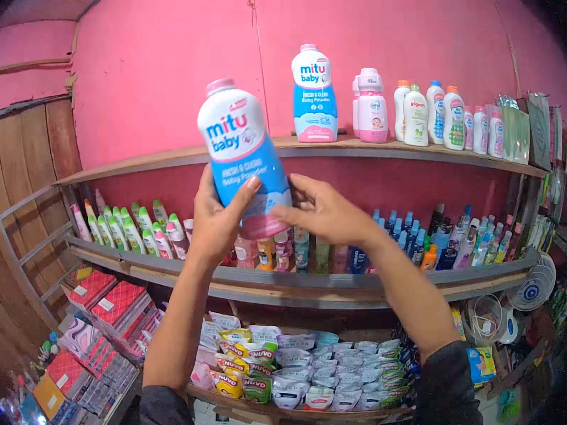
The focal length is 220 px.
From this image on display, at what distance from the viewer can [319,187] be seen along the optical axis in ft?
0.915

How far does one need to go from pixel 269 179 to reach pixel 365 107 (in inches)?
11.02

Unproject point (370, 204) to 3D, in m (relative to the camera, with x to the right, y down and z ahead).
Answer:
(0.279, -0.026, 0.661)

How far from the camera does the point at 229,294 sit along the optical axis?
54.4 cm

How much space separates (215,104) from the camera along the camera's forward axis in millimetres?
228

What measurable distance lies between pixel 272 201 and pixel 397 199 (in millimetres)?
527

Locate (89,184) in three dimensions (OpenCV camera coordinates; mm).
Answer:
(-1039, -150, 813)

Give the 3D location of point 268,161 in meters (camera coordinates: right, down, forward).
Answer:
(-0.019, -0.063, 0.267)

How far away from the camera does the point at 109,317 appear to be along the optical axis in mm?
583

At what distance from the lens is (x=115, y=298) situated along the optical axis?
67.7 centimetres

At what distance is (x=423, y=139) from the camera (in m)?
0.386

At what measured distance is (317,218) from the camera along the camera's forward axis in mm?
256

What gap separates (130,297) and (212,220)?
80.4cm

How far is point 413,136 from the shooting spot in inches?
15.21

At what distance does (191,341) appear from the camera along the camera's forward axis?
0.831 feet

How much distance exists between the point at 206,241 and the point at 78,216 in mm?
1067
